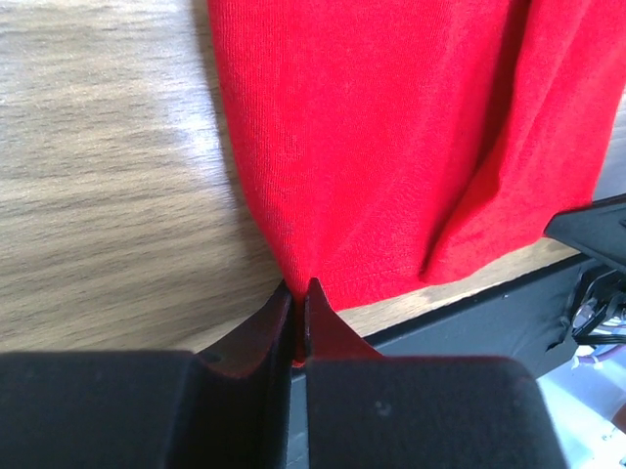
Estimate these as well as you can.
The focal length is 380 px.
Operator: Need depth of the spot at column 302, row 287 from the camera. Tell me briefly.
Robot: Looking through the camera, the spot at column 302, row 287 is about 13.4 centimeters away.
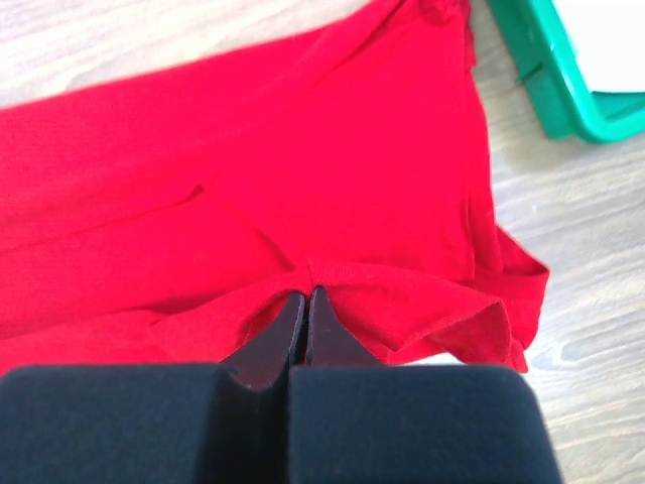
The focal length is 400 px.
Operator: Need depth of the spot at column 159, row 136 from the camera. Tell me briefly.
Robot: Looking through the camera, the spot at column 159, row 136 is about 27.9 centimeters away.
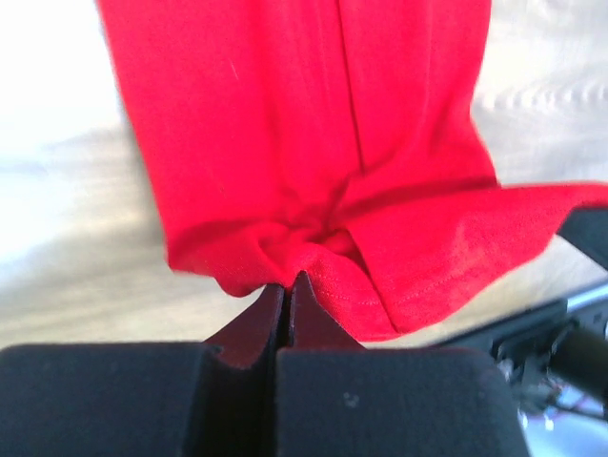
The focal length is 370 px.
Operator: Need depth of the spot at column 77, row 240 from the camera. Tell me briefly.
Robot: Looking through the camera, the spot at column 77, row 240 is about 17.7 centimeters away.
